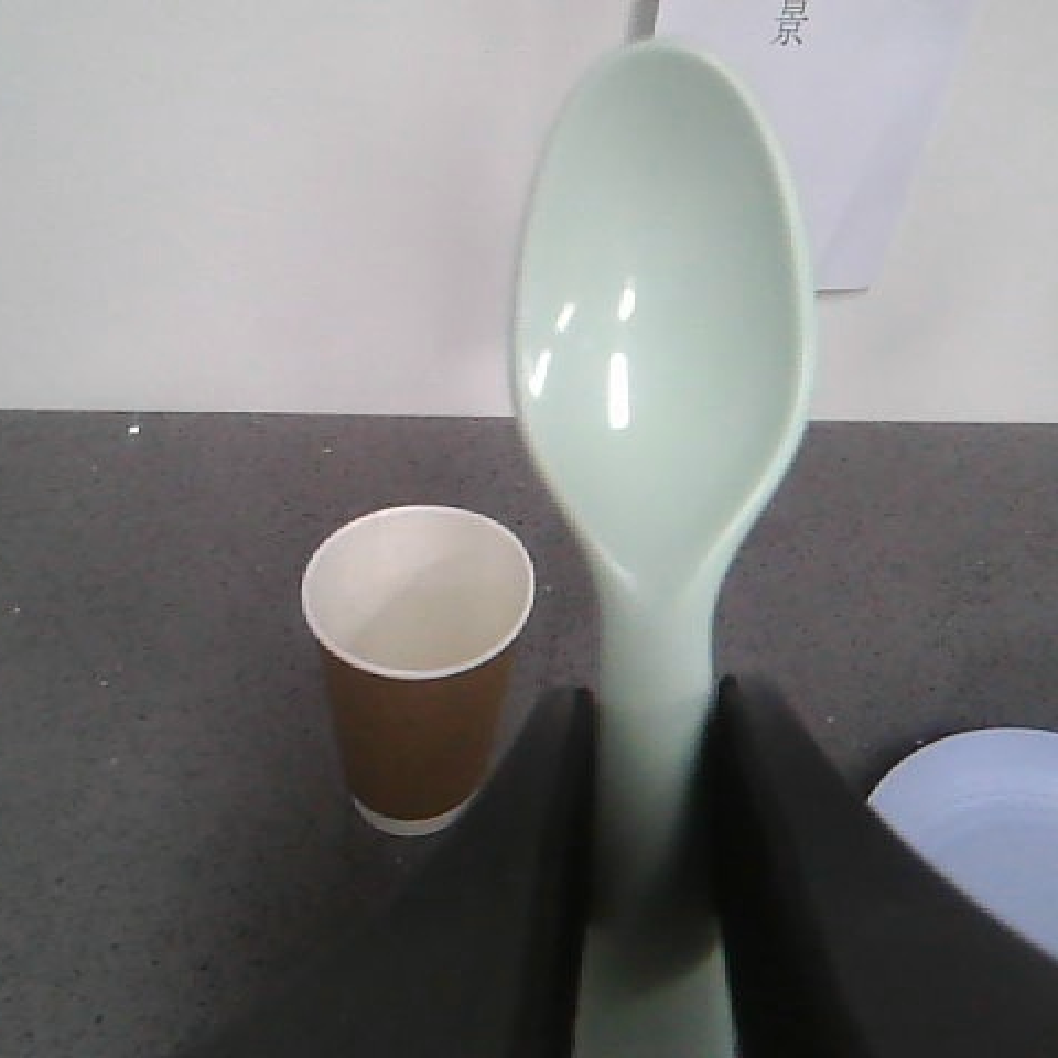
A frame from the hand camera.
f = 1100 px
(1) Please, the length of the cup? Use cm. Tell me briefly.
Solution: Maybe 14.0 cm.
(2) Guess how far the cup is from the lens. Use cm. Tell me briefly.
Solution: About 47.5 cm from the camera.
(3) Edge to edge, how wide is the cup? Use cm. Tell me briefly.
Solution: 7.5 cm wide.
(4) camera to the glossy mint spoon distance pls
Use cm. Tell me briefly.
Solution: 13.1 cm from the camera.
(5) The cup at pixel (415, 594) to the glossy mint spoon at pixel (664, 307), how far? Use cm. Tell me briefly.
Solution: Straight line: 36.5 cm.
